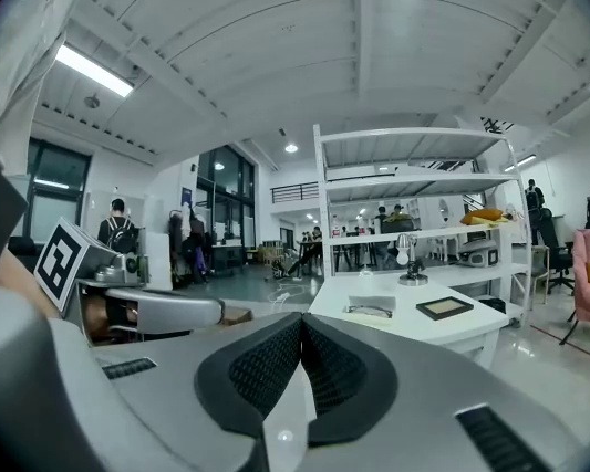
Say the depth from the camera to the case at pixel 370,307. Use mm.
478 mm
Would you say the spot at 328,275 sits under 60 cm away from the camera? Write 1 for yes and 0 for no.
0
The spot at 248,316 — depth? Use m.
1.936 m
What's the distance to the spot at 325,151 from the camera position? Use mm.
1413 mm
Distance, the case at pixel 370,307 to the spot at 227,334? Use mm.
519 mm
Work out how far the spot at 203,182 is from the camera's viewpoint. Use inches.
166.6 in
